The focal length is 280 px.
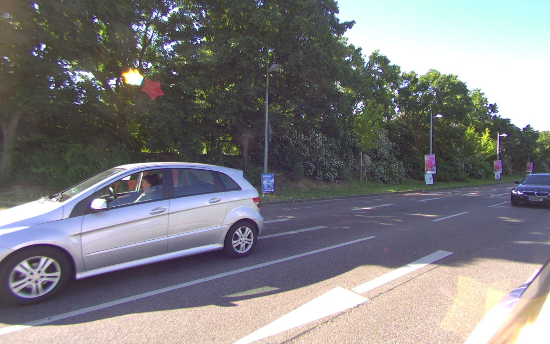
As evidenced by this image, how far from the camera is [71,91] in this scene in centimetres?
1476

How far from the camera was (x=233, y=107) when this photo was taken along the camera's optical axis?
1356 centimetres

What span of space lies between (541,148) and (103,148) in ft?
239

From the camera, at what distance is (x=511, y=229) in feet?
23.7

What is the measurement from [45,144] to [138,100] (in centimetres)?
551

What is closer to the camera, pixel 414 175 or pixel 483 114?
pixel 414 175

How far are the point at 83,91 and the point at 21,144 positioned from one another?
4.43 meters

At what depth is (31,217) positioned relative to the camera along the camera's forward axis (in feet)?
10.6

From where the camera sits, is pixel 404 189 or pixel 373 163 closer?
pixel 404 189

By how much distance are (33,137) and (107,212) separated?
12837mm

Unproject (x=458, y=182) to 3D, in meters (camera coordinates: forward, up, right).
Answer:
(29.43, -1.38, 19.40)

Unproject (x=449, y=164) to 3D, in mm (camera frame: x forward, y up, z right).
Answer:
(33480, 485, 20964)

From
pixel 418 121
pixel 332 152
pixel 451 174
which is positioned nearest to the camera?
pixel 332 152

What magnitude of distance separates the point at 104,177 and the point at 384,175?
75.2ft

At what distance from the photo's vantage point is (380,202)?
1322 cm

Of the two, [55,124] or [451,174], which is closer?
[55,124]

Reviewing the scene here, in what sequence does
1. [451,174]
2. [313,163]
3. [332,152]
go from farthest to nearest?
[451,174] > [332,152] > [313,163]

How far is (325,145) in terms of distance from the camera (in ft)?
71.5

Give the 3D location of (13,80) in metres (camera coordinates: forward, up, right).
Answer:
(9.39, 2.79, -8.49)

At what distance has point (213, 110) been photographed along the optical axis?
13.8 meters

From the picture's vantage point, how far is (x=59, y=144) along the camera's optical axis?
1310 centimetres

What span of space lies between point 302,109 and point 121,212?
39.9 ft

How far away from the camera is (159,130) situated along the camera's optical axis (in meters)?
14.1
